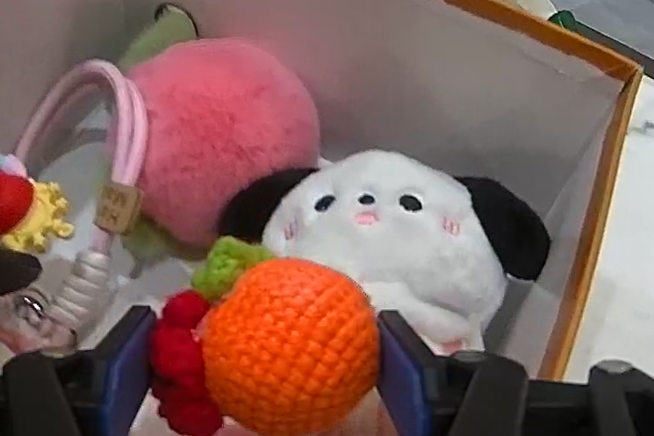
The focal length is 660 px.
For the orange knitted fruit, the width is 3.6 cm.
The smaller pink ball at pixel (231, 114) appears at a camera distance of 23.6 cm.
